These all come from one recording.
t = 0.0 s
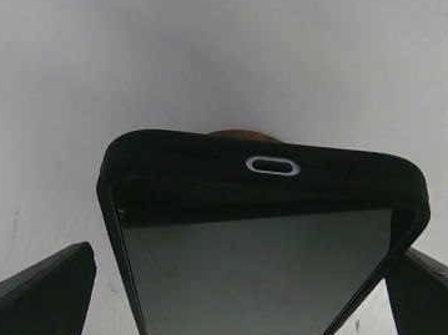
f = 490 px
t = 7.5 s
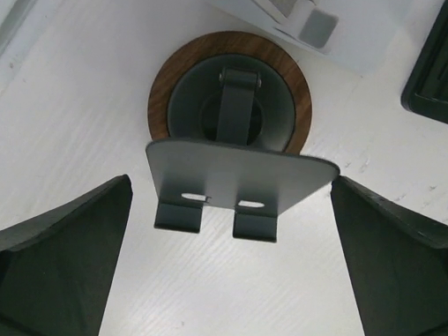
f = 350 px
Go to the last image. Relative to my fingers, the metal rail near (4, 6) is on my left.
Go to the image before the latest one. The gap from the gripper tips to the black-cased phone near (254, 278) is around 1 cm.
